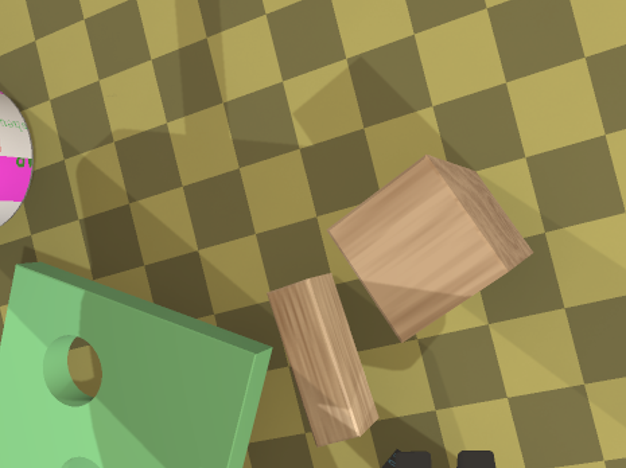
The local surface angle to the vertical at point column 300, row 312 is 90°.
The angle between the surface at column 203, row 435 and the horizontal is 0°.
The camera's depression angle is 67°.
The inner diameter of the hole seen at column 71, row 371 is 3.0 cm.
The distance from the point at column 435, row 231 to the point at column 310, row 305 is 8.2 cm.
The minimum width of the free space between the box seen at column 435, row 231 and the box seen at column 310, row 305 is 3.3 cm.
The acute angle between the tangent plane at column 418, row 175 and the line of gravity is 89°.
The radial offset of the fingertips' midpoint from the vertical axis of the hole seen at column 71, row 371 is 17.7 cm.
